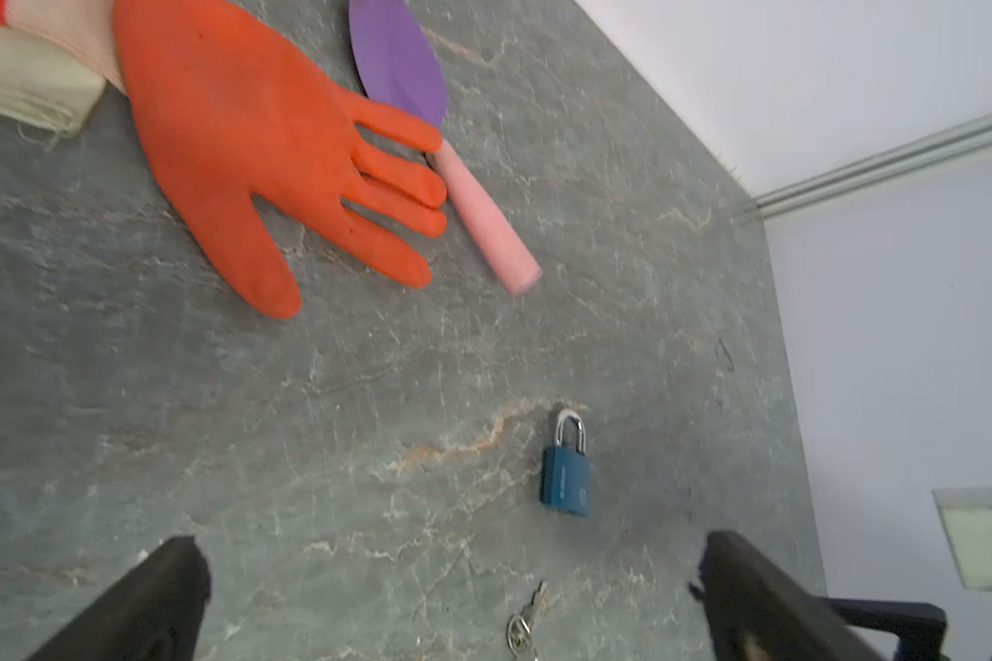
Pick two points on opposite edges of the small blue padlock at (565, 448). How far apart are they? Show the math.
Actual size ≈ 6.8 cm
Edge pixels: (564, 511), (567, 409)
Size in the image = √((567 − 564)² + (511 − 409)²) = 102 px
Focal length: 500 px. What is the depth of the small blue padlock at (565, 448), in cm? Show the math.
Distance from the camera = focal length × actual size / size in the image = 500 × 6.8 / 102 = 33.3 cm
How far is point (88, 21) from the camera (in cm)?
19.9
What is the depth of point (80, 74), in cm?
19.8
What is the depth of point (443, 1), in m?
0.380
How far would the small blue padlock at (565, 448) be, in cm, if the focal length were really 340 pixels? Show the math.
Distance from the camera = focal length × actual size / size in the image = 340 × 6.8 / 102 = 22.7 cm
